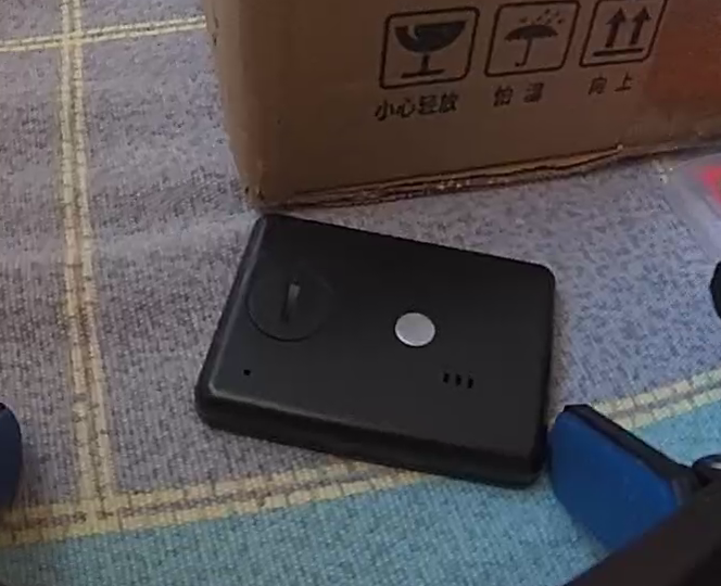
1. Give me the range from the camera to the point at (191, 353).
~0.165m.
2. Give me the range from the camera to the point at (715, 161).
~0.213m.
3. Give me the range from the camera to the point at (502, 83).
~0.173m.
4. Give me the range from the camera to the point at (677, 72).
~0.186m.
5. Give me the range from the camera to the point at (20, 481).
~0.143m.
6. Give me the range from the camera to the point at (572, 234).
~0.193m.
